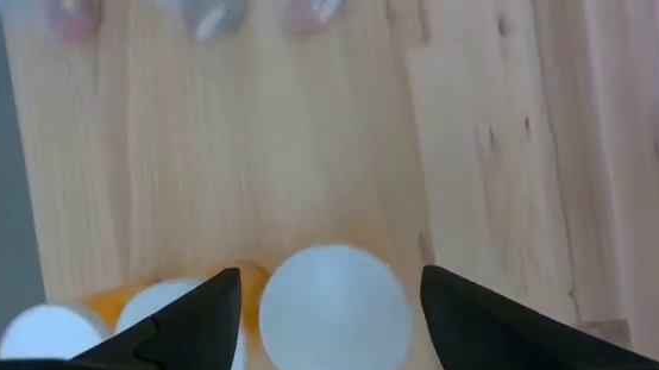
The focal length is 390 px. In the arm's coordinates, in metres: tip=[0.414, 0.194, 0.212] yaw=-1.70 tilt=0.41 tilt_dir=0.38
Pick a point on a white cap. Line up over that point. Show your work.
White cap: at (334, 309)
Where the gripper would land: (331, 285)
Error right in the image ≈ 0.001 m
Error up in the image ≈ -0.007 m
Image right, in the arm's axes = (cos(yaw), sin(yaw)) = (cos(-1.70), sin(-1.70)) = (-0.129, -0.992)
Image up, in the arm's axes = (-sin(yaw), cos(yaw)) = (0.992, -0.129)
Move = error right · image right + error up · image up = 0.001 · (-0.129, -0.992) + (-0.007) · (0.992, -0.129) = (-0.007, 0.000) m
New position = tip + move = (0.414, 0.194) + (-0.007, 0.000) = (0.407, 0.194) m
Length of the move = √((-0.007)² + 0.000²) = 0.007 m
Lined up before the move (within 0.02 m)? 0.007 < 0.02, so yes
